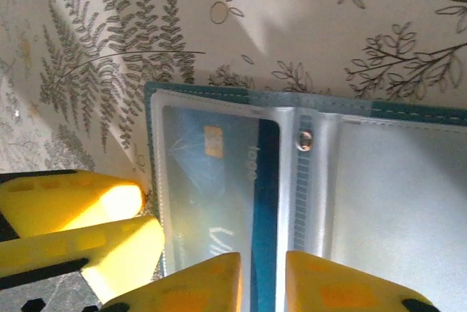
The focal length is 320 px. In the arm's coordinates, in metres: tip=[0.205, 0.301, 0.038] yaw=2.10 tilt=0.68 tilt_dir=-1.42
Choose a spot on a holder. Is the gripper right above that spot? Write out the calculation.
Holder: pixel (419, 109)
Where the gripper would land: (301, 238)
Offset right in the image ≈ 0.034 m
Offset up in the image ≈ 0.046 m
Image right, in the arm's axes = (cos(yaw), sin(yaw)) = (cos(2.10), sin(2.10)) = (-0.505, 0.863)
Image up, in the arm's axes = (-sin(yaw), cos(yaw)) = (-0.863, -0.505)
Move = offset right × image right + offset up × image up = 0.034 × (-0.505, 0.863) + 0.046 × (-0.863, -0.505) = (-0.057, 0.006) m
New position = tip + move = (0.205, 0.301) + (-0.057, 0.006) = (0.148, 0.307) m
Length of the move = √((-0.057)² + 0.006²) = 0.057 m
Lined up (within 0.02 m)? 0.057 ≥ 0.02, so no
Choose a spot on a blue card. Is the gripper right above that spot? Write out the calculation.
Blue card: pixel (218, 197)
Where the gripper would land: (301, 238)
Offset right in the image ≈ -0.040 m
Offset up in the image ≈ 0.007 m
Image right, in the arm's axes = (cos(yaw), sin(yaw)) = (cos(2.10), sin(2.10)) = (-0.505, 0.863)
Image up, in the arm's axes = (-sin(yaw), cos(yaw)) = (-0.863, -0.505)
Move = offset right × image right + offset up × image up = -0.040 × (-0.505, 0.863) + 0.007 × (-0.863, -0.505) = (0.014, -0.038) m
New position = tip + move = (0.205, 0.301) + (0.014, -0.038) = (0.219, 0.263) m
Length of the move = √(0.014² + (-0.038)²) = 0.040 m
Lined up (within 0.02 m)? 0.040 ≥ 0.02, so no
